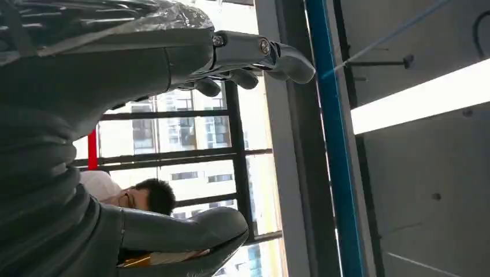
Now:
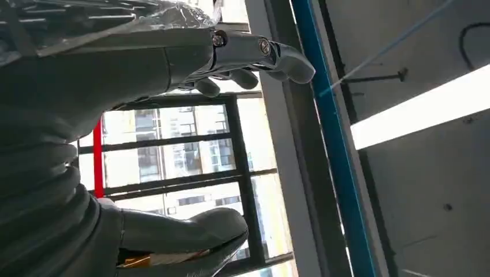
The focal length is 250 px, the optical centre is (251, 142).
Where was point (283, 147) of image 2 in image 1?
[280, 128]
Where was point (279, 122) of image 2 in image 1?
[278, 102]
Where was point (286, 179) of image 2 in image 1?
[281, 160]
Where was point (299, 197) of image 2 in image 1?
[292, 179]
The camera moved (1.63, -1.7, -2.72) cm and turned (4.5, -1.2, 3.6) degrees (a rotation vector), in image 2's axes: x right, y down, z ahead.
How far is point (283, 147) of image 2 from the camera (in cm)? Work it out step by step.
In image 1: (280, 128)
Lens distortion: small
Corrected for the turn = (280, 128) rotated by (-4.5, 1.2, -3.6) degrees = (285, 146)
Parallax in x = 285 − 283 = 2 px, too small to triangulate
Depth by eye ≈ 280.4 cm
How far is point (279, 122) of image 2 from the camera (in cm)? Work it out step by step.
In image 1: (278, 102)
Lens distortion: small
Corrected for the turn = (278, 102) rotated by (-4.5, 1.2, -3.6) degrees = (281, 120)
Parallax in x = 281 − 279 = 2 px, too small to triangulate
Depth by eye ≈ 284.4 cm
